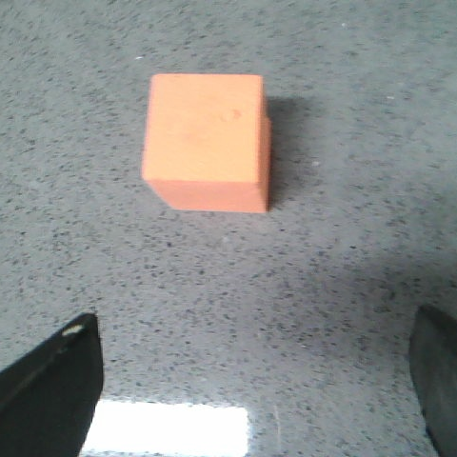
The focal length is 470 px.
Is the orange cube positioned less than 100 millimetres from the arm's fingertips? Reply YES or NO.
NO
